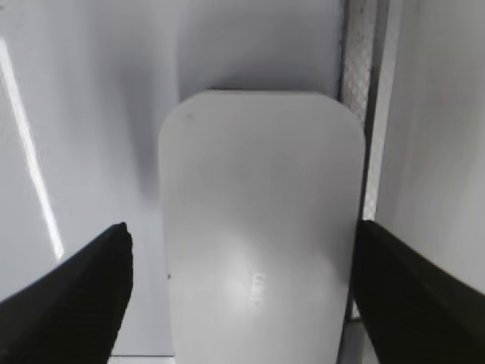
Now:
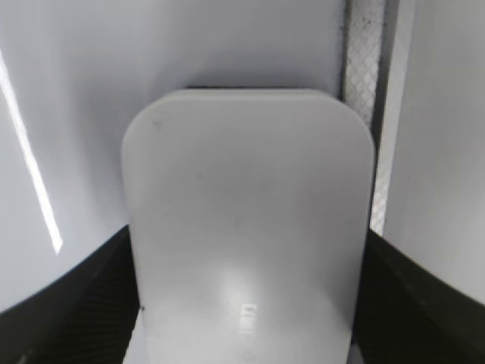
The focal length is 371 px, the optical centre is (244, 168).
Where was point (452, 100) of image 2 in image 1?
[439, 107]
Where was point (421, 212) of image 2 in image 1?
[412, 208]
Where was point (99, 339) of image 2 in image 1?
on the gripper
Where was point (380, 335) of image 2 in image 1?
on the gripper
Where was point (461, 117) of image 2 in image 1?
[447, 123]
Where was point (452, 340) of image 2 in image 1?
on the gripper
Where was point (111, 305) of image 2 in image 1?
on the gripper
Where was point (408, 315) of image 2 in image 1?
on the gripper
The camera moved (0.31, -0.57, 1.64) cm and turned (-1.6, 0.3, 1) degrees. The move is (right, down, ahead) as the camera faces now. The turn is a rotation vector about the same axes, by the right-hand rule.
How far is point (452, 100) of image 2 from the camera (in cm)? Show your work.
Same point in image 1: (439, 107)
Lens distortion: small
Corrected for the turn = (439, 107) rotated by (1.6, -0.3, -1) degrees = (436, 93)
Shift in x = 436 − 452 = -16 px
Pixels from centre = 436 − 244 = 192 px
Depth = (focal length × move right − pixels from centre × move ahead) / shift = (371 × 0.31 − 192 × 1.64) / (-16) = (115.01 − 314.88) / (-16) = -199.87 / (-16) = 12.5 cm
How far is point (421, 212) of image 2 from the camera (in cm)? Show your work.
Same point in image 1: (412, 208)
Lens distortion: small
Corrected for the turn = (412, 208) rotated by (1.6, -0.3, -1) degrees = (410, 195)
Shift in y = 195 − 212 = -17 px
Pixels from centre = 195 − 168 = 27 px
Depth = (focal length × move down − pixels from centre × move ahead) / shift = (371 × (-0.57) − 27 × 1.64) / (-17) = (-211.47 − 44.28) / (-17) = -255.75 / (-17) = 15.0 cm
